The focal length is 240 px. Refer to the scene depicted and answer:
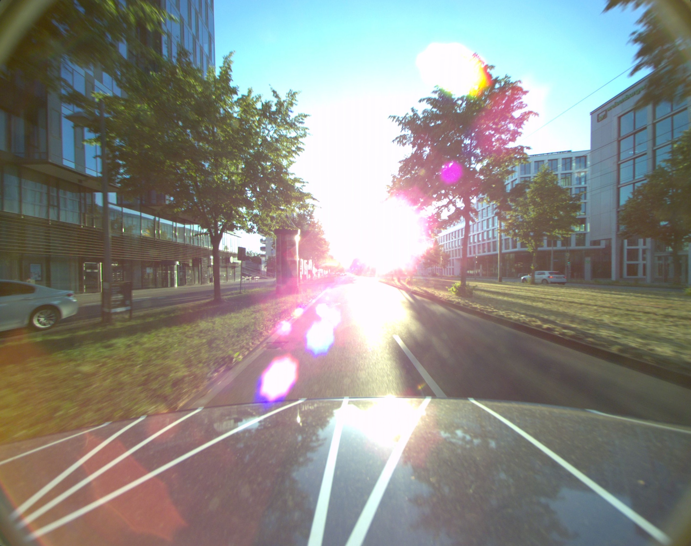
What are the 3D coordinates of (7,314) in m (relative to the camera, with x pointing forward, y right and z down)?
(5.92, -8.29, 0.95)

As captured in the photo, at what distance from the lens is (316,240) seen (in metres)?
30.3

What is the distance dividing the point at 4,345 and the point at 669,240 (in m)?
40.7

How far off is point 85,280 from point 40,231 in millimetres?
3940

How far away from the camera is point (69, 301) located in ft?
24.2

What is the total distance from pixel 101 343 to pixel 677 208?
23375 mm

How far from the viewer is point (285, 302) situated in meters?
11.7

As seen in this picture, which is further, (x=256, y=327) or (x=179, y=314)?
(x=179, y=314)

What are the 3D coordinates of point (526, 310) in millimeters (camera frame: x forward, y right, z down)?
(8826, 6520, 1254)

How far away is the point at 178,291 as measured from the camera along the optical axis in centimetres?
2150

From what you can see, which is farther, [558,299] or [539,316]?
[558,299]

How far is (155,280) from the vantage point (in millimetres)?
28598

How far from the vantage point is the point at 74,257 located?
17541mm

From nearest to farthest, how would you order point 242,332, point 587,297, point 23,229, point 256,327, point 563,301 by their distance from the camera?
point 242,332 → point 256,327 → point 563,301 → point 587,297 → point 23,229

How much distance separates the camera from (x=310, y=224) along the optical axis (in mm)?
28571

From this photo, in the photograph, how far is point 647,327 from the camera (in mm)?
6163

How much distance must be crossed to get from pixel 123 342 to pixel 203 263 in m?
30.6

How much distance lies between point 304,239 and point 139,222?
51.6 ft

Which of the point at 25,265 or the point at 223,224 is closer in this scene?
the point at 223,224

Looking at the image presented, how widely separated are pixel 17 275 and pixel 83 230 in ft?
14.9

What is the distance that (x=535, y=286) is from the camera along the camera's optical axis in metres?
20.5

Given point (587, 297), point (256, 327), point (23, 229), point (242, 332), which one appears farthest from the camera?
point (23, 229)

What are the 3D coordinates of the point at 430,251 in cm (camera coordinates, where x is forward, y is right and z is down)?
(7689, 2643, -784)
